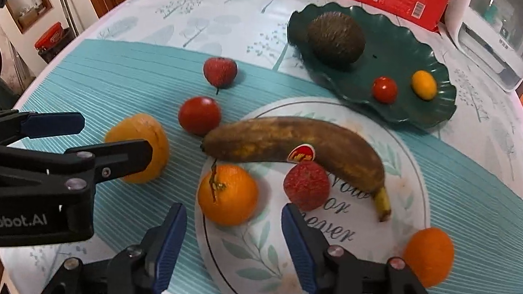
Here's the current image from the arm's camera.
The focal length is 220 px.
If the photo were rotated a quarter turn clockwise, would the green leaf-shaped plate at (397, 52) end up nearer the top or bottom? bottom
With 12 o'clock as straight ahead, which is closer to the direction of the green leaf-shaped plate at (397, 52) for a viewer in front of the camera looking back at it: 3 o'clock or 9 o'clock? 9 o'clock
